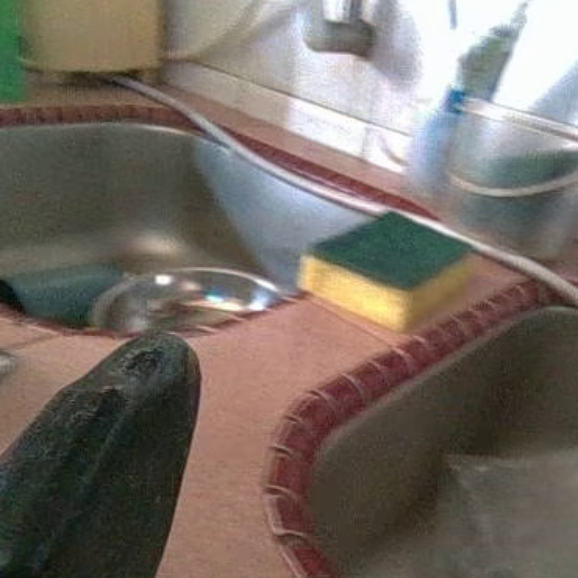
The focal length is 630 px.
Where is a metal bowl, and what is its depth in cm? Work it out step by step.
Position in the image: (183, 297)
Endpoints: (91, 309), (277, 289)
Size in pixels = √((277 - 91)² + (309 - 289)²) = 187 px
True size ≈ 13.5 cm
Depth = focal length × true size / size in pixels = 630 × 13.5 / 187 = 45.5 cm
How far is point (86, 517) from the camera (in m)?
0.062
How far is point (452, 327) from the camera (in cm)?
35.3
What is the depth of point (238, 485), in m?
0.217
